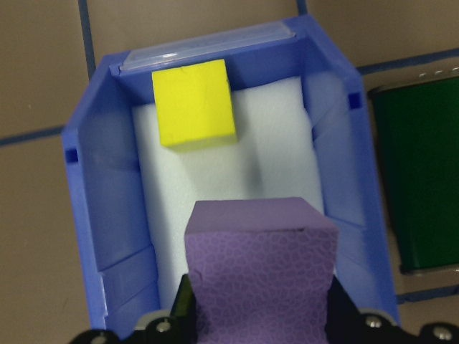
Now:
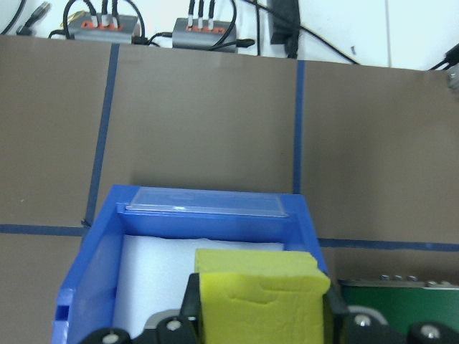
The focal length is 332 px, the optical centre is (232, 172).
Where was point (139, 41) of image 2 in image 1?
out of view
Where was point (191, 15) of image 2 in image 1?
out of view
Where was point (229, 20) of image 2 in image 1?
out of view
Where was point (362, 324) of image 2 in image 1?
on the gripper
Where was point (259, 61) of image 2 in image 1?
out of view
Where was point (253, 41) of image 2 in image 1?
out of view
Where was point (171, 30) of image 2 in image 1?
out of view
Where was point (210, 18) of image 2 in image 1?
out of view
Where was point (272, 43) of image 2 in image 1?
out of view
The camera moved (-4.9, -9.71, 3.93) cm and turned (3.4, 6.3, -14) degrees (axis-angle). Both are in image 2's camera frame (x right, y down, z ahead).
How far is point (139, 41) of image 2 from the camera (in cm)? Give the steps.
Match in image 1: out of view, so can't triangulate
Depth ≈ 47.4 cm
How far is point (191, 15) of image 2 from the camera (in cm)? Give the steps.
Match in image 1: out of view, so can't triangulate
Depth ≈ 48.0 cm
